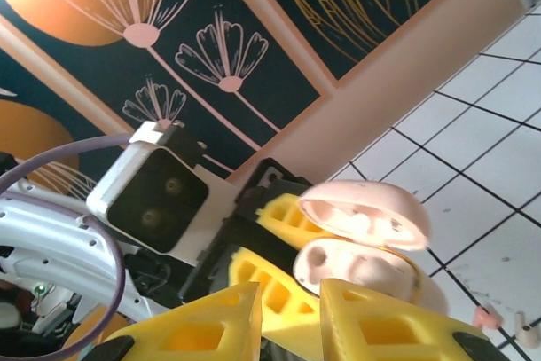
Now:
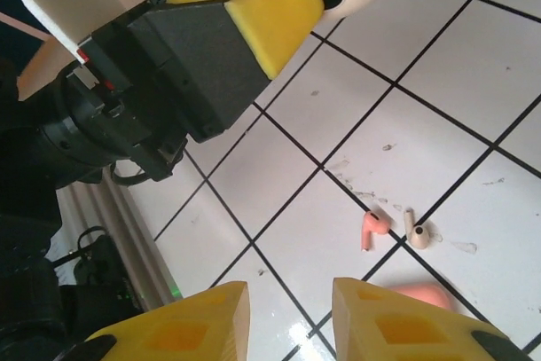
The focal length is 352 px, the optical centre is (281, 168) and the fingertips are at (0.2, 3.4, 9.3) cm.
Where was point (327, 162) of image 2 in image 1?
[450, 264]
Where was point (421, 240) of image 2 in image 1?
[528, 339]
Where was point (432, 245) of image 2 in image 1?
out of view
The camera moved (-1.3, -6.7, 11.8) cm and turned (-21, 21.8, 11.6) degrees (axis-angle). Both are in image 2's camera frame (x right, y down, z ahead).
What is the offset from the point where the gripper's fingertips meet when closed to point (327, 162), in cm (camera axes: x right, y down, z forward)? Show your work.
Same point in image 1: (450, 264)
Lens distortion: small
Without the rotation = (450, 264) rotated by (21, -21.8, -11.6) degrees = (304, 110)
Disparity in y = 110 − 162 = -52 px
Pixels from centre = 110 − 168 = -58 px
Depth = (focal length × move down − pixels from centre × move ahead) / disparity = (352 × (-6.7) − (-58) × 11.8) / (-52) = (-2358.4 − (-684.4)) / (-52) = -1674 / (-52) = 32.2 cm
Right of the camera = (x − centre x) × depth / focal length = (327 − 281) × 32.2 / 352 = 4.2 cm
Down from the camera = (y − centre y) × depth / focal length = (162 − 168) × 32.2 / 352 = -0.5 cm
Offset = (right, down, depth) − fingertips = (4.2, -0.5, 32.2) − (0.2, 3.4, 9.3) = (4.0, -3.9, 22.9) cm
If I closed now, would that point be between the fingertips? no
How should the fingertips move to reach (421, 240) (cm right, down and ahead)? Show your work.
Same point in image 1: (528, 339)
Lens distortion: small
Without the rotation = (528, 339) rotated by (21, -21.8, -11.6) degrees = (364, 155)
Disparity in y = 155 − 240 = -85 px
Pixels from centre = 155 − 168 = -13 px
Depth = (focal length × move down − pixels from centre × move ahead) / disparity = (352 × (-6.7) − (-13) × 11.8) / (-85) = (-2358.4 − (-153.4)) / (-85) = -2205 / (-85) = 25.9 cm
Right of the camera = (x − centre x) × depth / focal length = (421 − 281) × 25.9 / 352 = 10.3 cm
Down from the camera = (y − centre y) × depth / focal length = (240 − 168) × 25.9 / 352 = 5.3 cm
Offset = (right, down, depth) − fingertips = (10.3, 5.3, 25.9) − (0.2, 3.4, 9.3) = (10.1, 1.9, 16.6) cm
If I closed now, would that point be between the fingertips? no
